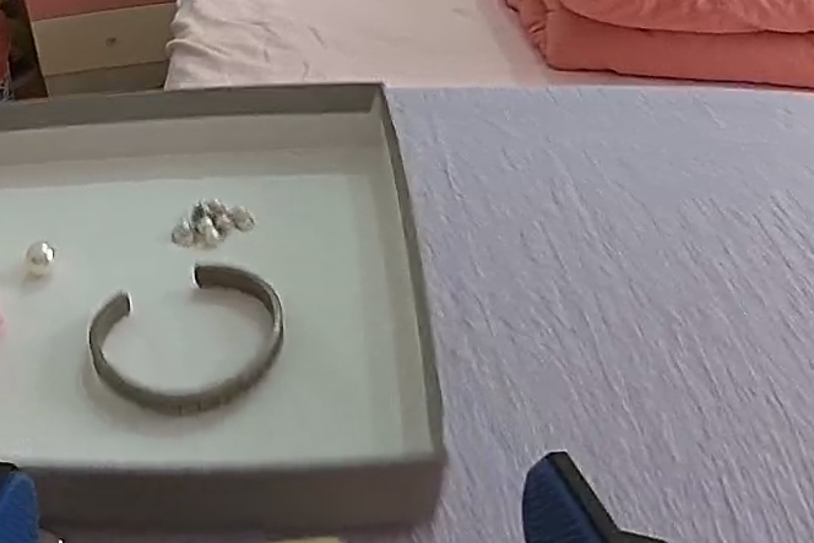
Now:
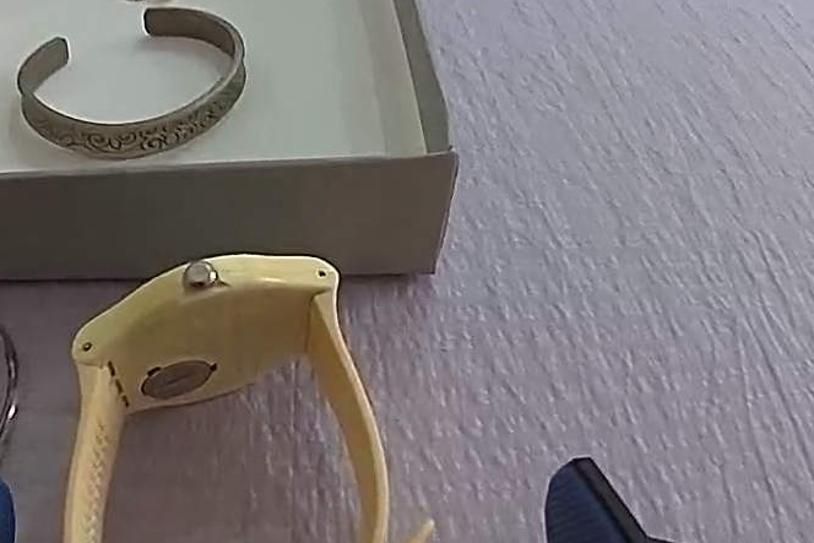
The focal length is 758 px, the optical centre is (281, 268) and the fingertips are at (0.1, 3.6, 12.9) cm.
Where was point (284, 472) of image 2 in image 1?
out of view
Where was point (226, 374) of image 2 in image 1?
out of view
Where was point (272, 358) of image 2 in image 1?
out of view
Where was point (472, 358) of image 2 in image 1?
out of view
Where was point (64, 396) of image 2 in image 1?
out of view
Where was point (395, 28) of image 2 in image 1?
[410, 302]
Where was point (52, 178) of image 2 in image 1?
[127, 458]
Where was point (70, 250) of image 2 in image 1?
[143, 507]
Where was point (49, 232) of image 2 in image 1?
[129, 502]
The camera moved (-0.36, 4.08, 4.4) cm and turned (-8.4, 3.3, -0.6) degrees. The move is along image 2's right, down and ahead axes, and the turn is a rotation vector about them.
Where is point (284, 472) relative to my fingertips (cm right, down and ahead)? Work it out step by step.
Match in image 1: out of view, so can't triangulate
Estimated depth ≈ 13.8 cm
Right of the camera = (x - centre x) × depth / focal length = (284 - 281) × 13.8 / 758 = 0.1 cm
Down from the camera = (y - centre y) × depth / focal length = (472 - 268) × 13.8 / 758 = 3.7 cm
Offset = (right, down, depth) - fingertips = (0.1, 3.7, 13.8) - (0.1, 3.6, 12.9) = (0.0, 0.1, 0.9) cm
Would the fingertips close on that exact spot? maybe
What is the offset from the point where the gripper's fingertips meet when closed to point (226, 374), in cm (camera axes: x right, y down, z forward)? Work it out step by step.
Match in image 1: out of view, so can't triangulate
Estimated depth ≈ 14.2 cm
Right of the camera = (x - centre x) × depth / focal length = (226 - 281) × 14.2 / 758 = -1.0 cm
Down from the camera = (y - centre y) × depth / focal length = (374 - 268) × 14.2 / 758 = 2.0 cm
Offset = (right, down, depth) - fingertips = (-1.0, 2.0, 14.2) - (0.1, 3.6, 12.9) = (-1.1, -1.6, 1.3) cm
Would the fingertips close on that exact spot? no
